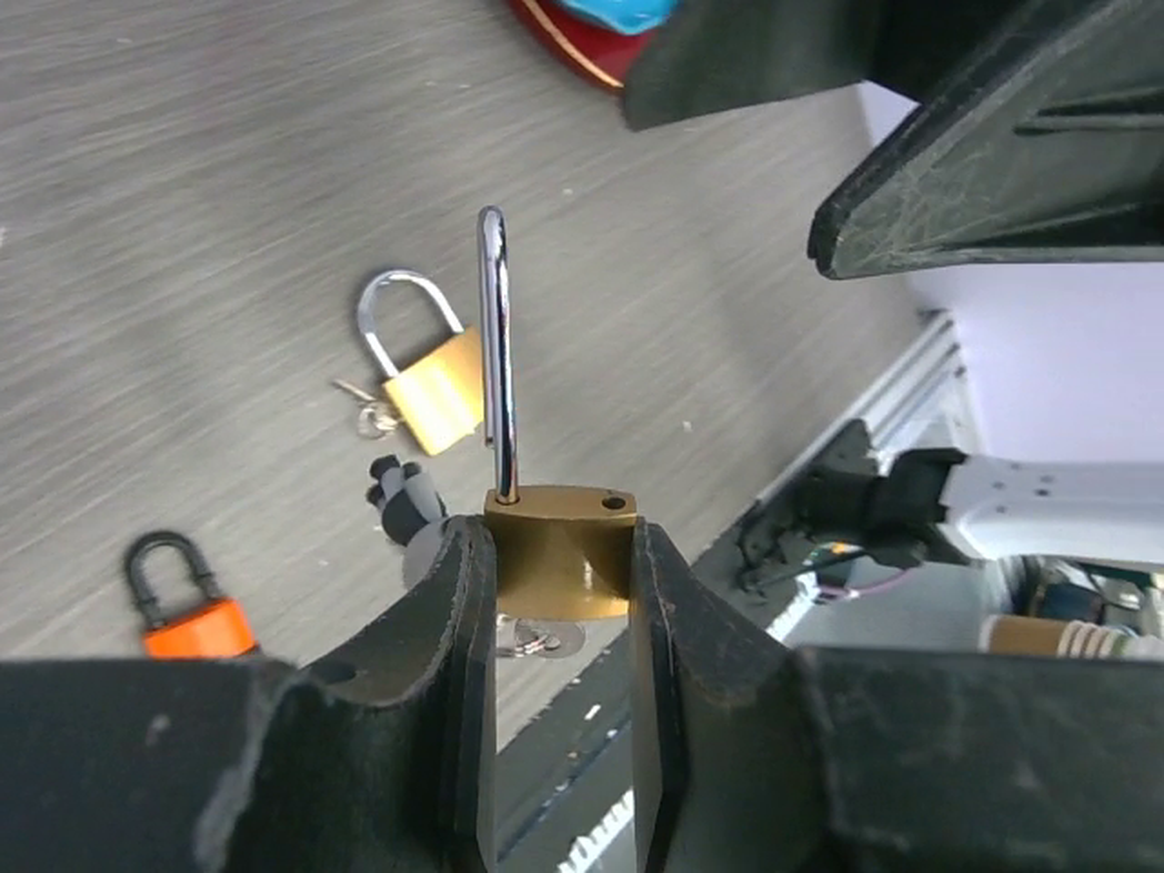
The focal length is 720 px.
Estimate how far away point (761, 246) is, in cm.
59.8
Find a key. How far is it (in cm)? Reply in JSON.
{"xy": [377, 422], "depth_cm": 40.2}
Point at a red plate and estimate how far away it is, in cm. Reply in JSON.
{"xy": [595, 53], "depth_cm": 47.5}
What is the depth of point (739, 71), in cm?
14.8
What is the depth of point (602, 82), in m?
0.468
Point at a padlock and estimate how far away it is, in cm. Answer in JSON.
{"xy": [439, 391], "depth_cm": 40.6}
